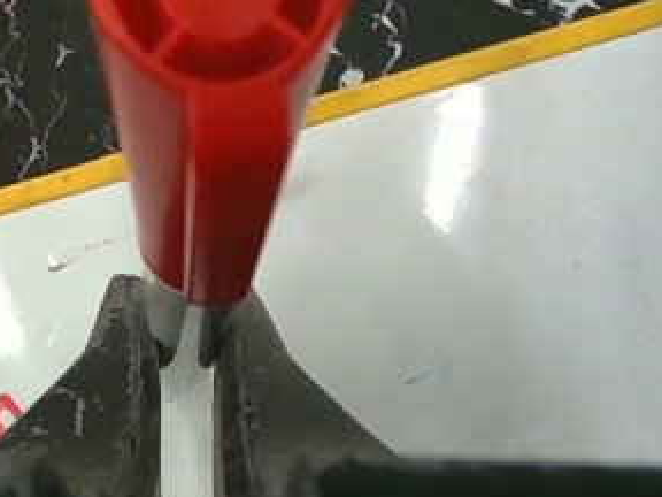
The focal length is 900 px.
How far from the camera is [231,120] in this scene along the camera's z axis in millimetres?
51

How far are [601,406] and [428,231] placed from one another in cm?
5.2

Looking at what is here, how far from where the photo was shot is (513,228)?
19.3 cm

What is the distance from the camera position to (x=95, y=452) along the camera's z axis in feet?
0.267

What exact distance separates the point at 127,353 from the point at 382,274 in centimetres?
9.0

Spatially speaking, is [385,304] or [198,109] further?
[385,304]

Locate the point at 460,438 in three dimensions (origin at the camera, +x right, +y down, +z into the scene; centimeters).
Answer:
(2.7, 4.0, 20.1)

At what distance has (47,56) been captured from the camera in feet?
1.533

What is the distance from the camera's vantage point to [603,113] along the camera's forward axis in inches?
7.49

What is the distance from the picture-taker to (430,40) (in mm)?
433

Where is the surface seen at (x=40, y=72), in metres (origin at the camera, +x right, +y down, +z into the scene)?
(-0.155, -0.094, 0.461)

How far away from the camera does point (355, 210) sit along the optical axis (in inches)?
7.52

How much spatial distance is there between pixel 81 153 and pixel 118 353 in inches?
13.10

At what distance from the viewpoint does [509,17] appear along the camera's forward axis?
1.422ft

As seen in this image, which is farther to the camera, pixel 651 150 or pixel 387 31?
pixel 387 31

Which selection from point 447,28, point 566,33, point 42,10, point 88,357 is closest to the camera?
point 88,357

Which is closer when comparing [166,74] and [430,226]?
[166,74]

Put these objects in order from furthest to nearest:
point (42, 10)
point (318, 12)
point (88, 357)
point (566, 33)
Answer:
point (42, 10), point (566, 33), point (88, 357), point (318, 12)

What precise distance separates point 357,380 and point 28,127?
0.991 ft

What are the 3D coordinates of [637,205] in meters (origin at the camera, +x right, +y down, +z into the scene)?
(0.062, -0.009, 0.194)

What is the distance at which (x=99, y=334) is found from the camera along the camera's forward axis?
118 millimetres
